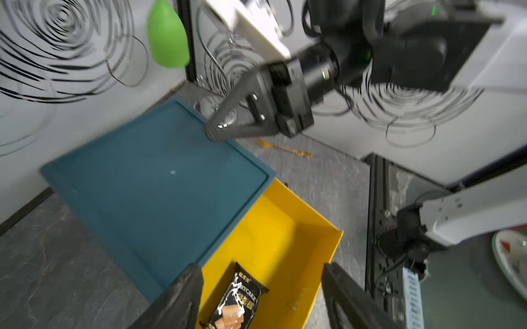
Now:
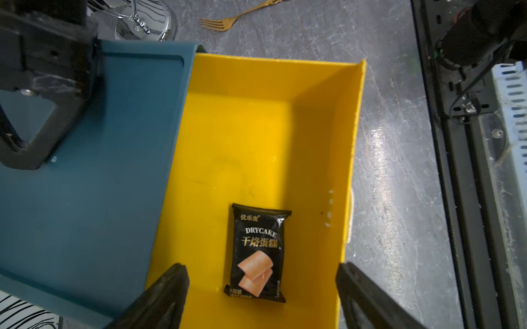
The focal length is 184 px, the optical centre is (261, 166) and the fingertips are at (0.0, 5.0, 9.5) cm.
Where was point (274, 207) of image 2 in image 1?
[260, 281]
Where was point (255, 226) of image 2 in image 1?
[244, 285]
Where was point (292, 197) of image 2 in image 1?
[274, 281]
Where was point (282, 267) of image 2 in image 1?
[247, 327]
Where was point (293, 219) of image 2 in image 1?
[267, 297]
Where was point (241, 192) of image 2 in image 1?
[245, 257]
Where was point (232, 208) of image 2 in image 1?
[234, 264]
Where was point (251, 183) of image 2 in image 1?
[254, 256]
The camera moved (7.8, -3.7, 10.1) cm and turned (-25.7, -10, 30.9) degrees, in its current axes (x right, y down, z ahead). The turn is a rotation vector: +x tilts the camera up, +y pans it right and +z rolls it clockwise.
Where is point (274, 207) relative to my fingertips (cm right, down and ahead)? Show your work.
In image 1: (260, 281)
Lens distortion: small, but non-square pixels can throw off triangulation
Depth: about 17.7 cm
Right of the camera: about 1.2 cm
Down from the camera: about 3.7 cm
Offset = (right, down, depth) - fingertips = (1.2, 3.7, 17.7) - (0.0, 5.0, 9.5) = (1.2, -1.3, 8.2) cm
Between the fingers? no
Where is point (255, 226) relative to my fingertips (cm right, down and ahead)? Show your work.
In image 1: (244, 285)
Lens distortion: small, but non-square pixels can throw off triangulation
Depth: about 16.8 cm
Right of the camera: about -0.6 cm
Down from the camera: about 5.2 cm
Offset = (right, down, depth) - fingertips = (-0.6, 5.2, 16.8) - (0.0, 5.0, 9.5) = (-0.6, 0.2, 7.3) cm
Between the fingers? no
